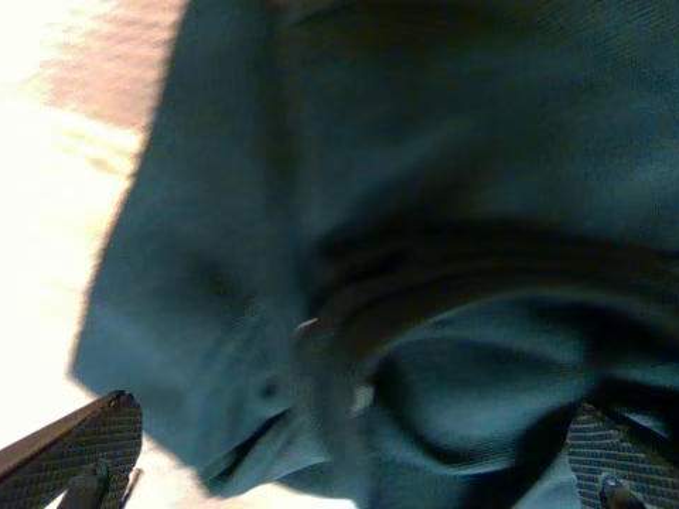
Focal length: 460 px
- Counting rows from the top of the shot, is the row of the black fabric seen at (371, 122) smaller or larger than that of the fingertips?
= Smaller
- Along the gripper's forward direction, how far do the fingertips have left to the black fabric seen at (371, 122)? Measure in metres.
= 0.052
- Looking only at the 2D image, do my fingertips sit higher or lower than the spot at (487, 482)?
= Higher
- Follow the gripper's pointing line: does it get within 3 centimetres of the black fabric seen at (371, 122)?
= Nope
